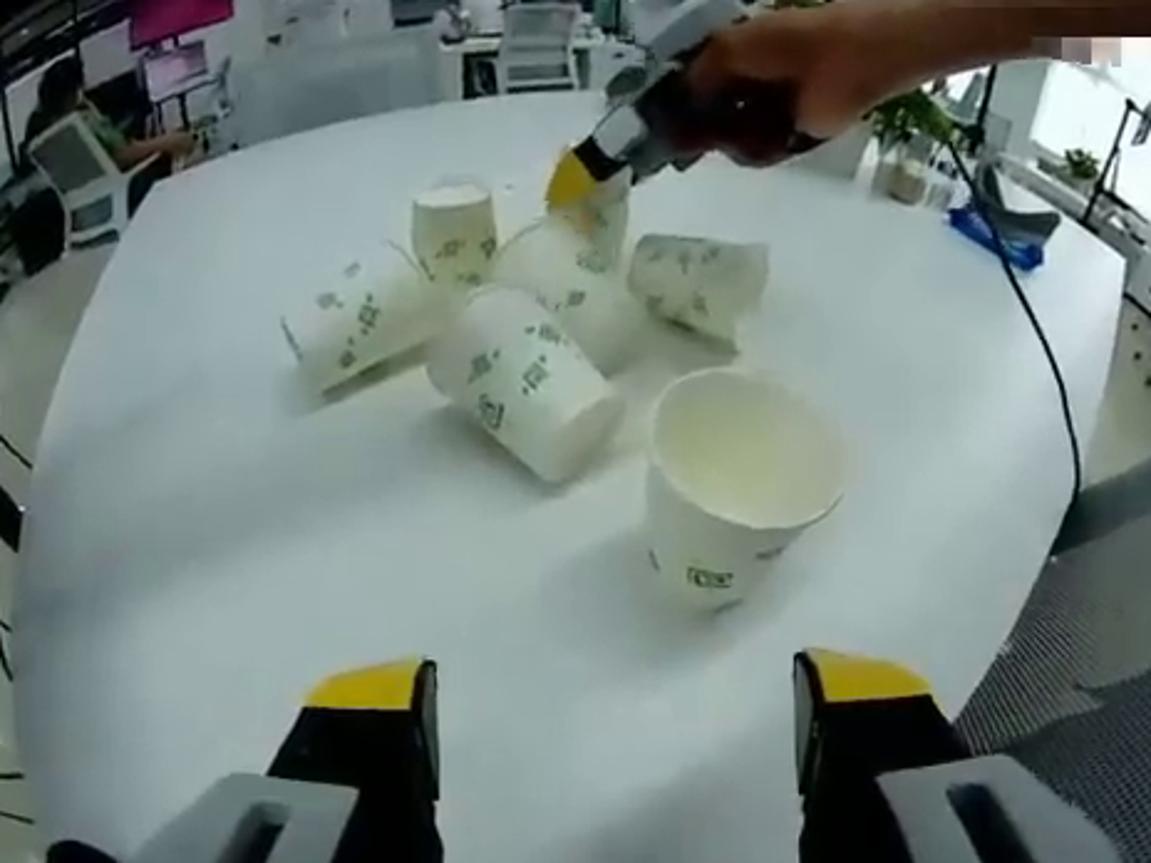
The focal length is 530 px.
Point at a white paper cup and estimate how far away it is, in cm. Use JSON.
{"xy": [703, 283], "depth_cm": 32.3}
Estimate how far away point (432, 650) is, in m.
0.191
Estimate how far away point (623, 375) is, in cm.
32.2
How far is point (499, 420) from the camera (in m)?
0.236
